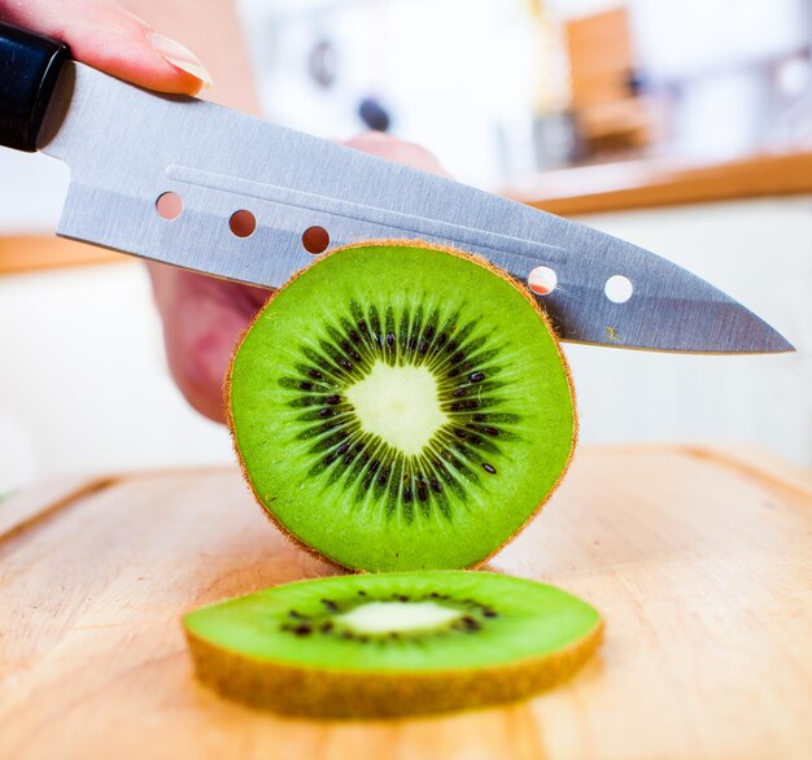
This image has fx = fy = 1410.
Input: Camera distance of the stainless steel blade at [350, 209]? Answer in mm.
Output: Somewhere near 220 mm.
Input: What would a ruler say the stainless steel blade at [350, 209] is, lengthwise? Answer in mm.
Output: About 122 mm.
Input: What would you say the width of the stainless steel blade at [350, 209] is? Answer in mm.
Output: 23 mm
